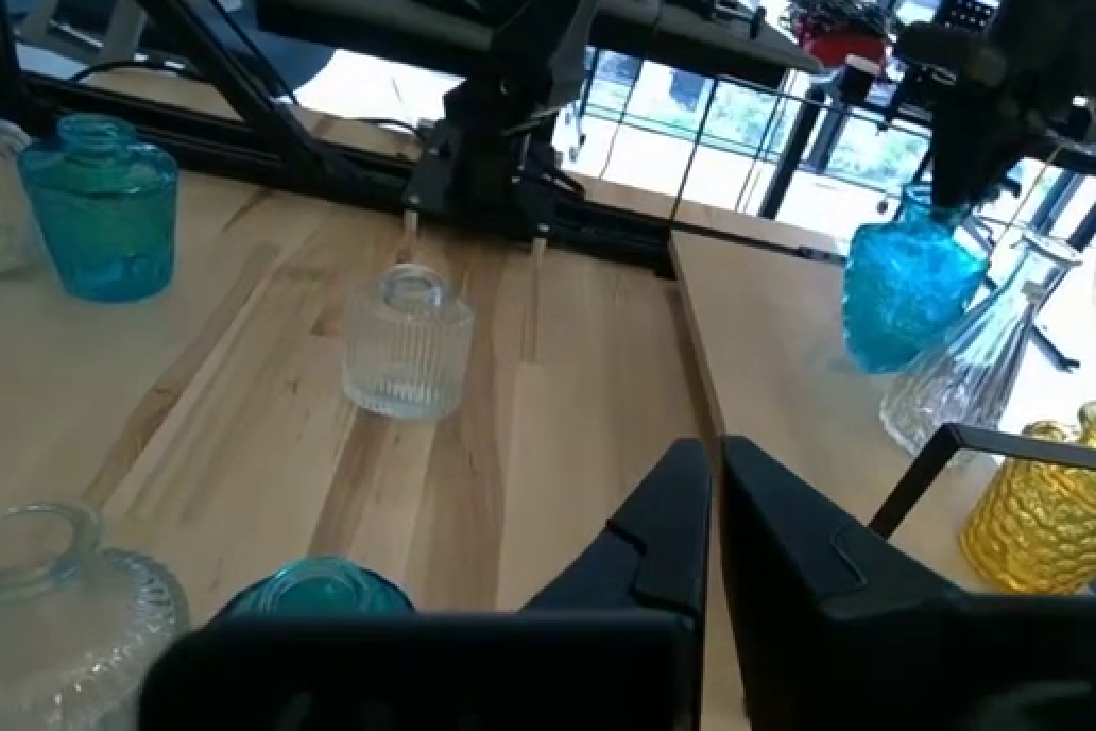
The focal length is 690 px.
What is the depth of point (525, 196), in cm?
60.5
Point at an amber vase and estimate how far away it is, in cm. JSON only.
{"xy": [1060, 519], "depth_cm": 33.1}
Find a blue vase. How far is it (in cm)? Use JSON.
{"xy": [103, 179], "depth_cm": 36.6}
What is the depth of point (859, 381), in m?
0.494
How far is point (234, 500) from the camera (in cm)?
32.5
